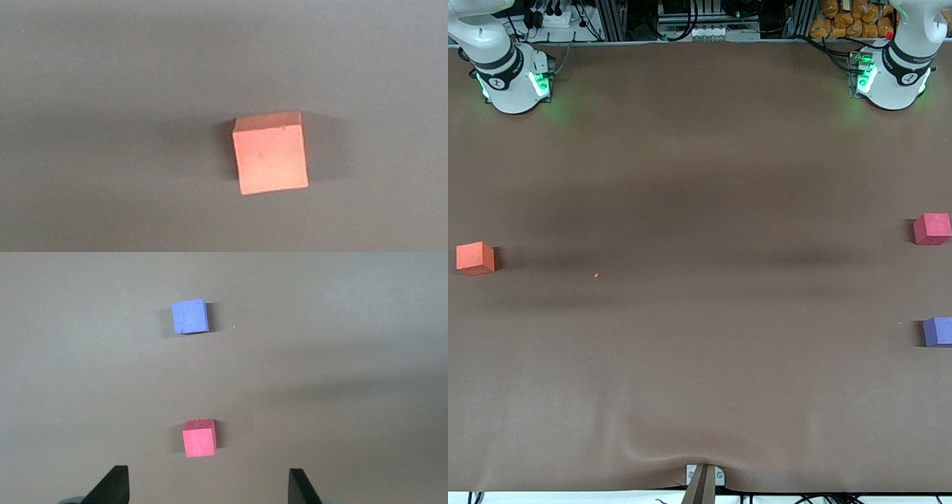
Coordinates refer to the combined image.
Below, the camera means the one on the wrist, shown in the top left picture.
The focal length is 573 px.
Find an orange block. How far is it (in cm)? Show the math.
Position in the image: (270, 152)
Edges: (264, 113), (275, 191)
Apparent size = sqrt((275 - 264)^2 + (191 - 113)^2) = 79 px
Physical size ≈ 7.5 cm
Distance = focal length * physical size / apparent size = 573 * 7.5 / 79 = 54.4 cm
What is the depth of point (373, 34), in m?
0.54
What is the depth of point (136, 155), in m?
0.58
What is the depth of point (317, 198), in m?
0.59
